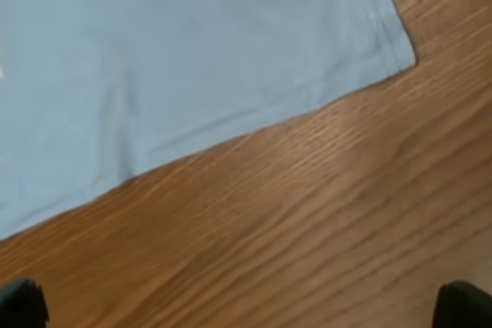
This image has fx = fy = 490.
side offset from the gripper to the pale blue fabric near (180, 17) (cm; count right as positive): -3.8
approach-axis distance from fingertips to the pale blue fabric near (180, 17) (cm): 23.4
